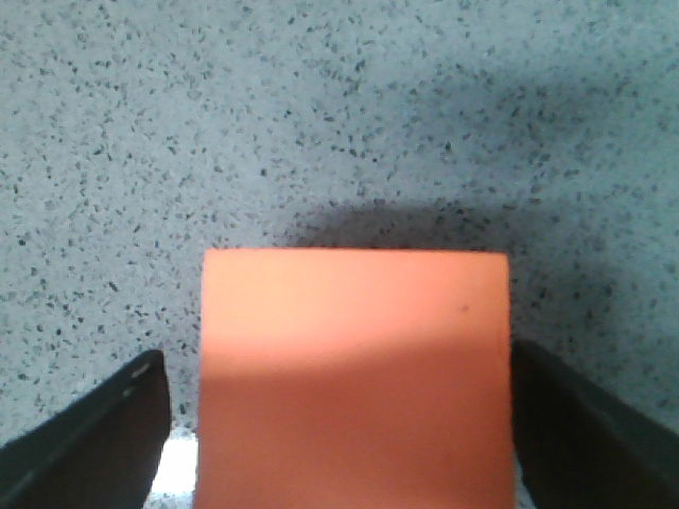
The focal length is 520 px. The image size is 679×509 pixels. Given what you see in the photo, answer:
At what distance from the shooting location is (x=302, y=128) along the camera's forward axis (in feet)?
0.557

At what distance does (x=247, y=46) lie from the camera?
0.572 feet

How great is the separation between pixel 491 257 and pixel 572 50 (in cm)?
10.3

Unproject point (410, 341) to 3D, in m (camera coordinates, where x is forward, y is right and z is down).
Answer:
(0.101, 0.014, 0.019)

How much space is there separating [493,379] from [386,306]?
0.080 feet

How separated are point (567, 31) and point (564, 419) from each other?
133 millimetres

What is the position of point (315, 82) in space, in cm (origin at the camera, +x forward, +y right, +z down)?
(17.2, -0.7, -5.2)

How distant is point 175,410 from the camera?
0.525 feet

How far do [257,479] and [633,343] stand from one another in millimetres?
119

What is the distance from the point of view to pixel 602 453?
78mm

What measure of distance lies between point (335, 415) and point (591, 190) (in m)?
0.113

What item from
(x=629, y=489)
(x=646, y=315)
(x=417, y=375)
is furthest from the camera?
(x=646, y=315)

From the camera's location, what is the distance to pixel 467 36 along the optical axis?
17.2cm

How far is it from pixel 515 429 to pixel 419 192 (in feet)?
0.259

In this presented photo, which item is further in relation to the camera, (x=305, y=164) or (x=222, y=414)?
(x=305, y=164)

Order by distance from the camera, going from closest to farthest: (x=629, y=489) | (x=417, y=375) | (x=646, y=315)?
(x=629, y=489) → (x=417, y=375) → (x=646, y=315)

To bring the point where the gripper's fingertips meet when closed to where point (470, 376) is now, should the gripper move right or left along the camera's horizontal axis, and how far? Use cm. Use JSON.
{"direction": "right", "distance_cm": 2.3}

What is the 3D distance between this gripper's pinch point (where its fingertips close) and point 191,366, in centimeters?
6.6

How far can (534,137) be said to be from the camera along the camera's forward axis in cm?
16.6

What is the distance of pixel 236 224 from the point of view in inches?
6.55

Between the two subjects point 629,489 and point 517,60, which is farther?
point 517,60

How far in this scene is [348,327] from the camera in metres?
0.102

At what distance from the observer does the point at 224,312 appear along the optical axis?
4.07 inches

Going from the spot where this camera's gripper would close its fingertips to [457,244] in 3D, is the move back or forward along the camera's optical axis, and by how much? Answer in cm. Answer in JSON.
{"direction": "forward", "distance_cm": 4.6}

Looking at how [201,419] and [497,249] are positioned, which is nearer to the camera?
[201,419]

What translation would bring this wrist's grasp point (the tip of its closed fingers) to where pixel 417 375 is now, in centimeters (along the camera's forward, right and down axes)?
(-1.6, 1.3, -0.6)

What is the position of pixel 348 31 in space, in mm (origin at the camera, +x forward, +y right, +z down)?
(174, 4, -70)
